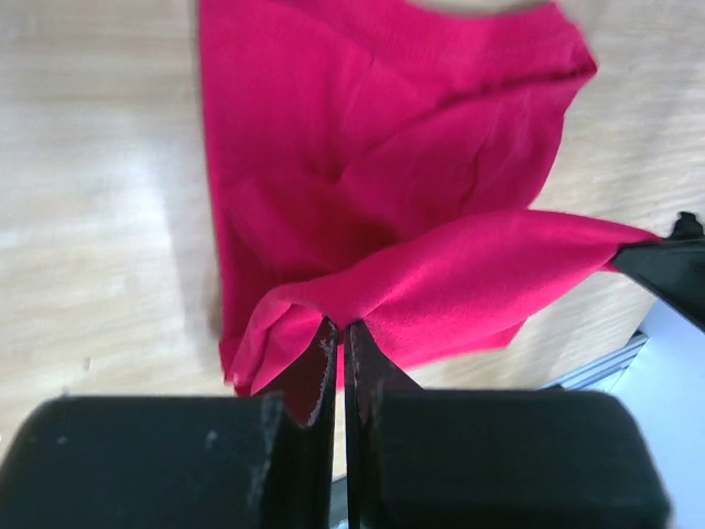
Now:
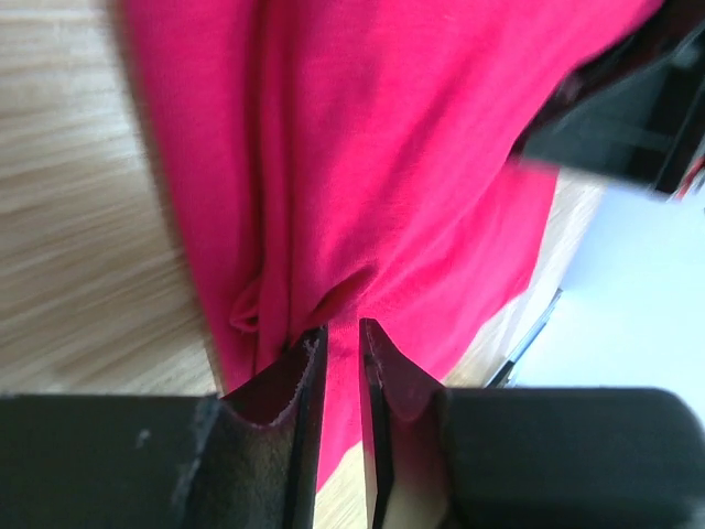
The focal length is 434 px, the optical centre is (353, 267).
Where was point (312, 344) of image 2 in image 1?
on the gripper
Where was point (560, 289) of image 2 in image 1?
[641, 335]
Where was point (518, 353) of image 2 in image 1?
[572, 382]
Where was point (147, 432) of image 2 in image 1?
on the gripper
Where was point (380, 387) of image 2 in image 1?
on the gripper
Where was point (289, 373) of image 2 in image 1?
on the gripper
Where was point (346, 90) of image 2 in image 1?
out of view
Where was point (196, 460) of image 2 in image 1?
on the gripper
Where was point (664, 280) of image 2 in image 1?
out of view
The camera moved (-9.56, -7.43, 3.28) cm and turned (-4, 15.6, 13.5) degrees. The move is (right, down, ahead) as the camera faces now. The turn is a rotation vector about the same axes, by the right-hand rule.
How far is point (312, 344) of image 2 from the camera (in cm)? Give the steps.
Same point in image 1: it moves with the camera, so can't triangulate
Depth by eye ≈ 11.3 cm
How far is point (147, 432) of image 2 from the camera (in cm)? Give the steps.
Same point in image 1: it moves with the camera, so can't triangulate
Depth by eye ≈ 3.2 cm
